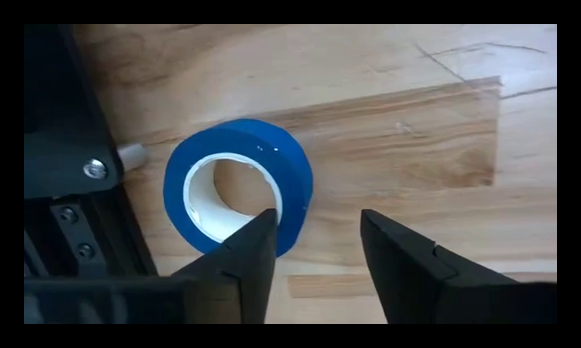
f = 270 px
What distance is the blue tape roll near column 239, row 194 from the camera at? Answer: About 139 mm
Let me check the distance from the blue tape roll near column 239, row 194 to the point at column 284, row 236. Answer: About 38 mm
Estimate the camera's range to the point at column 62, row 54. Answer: About 97 mm
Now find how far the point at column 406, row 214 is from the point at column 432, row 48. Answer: About 71 mm
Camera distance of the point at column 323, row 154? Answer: About 123 mm
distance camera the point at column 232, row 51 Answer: About 113 mm
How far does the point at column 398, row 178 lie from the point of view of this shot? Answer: About 121 mm
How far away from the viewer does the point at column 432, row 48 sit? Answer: About 101 mm
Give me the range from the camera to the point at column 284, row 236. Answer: About 114 mm
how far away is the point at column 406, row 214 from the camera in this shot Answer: About 127 mm
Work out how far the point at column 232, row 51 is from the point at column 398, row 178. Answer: About 91 mm
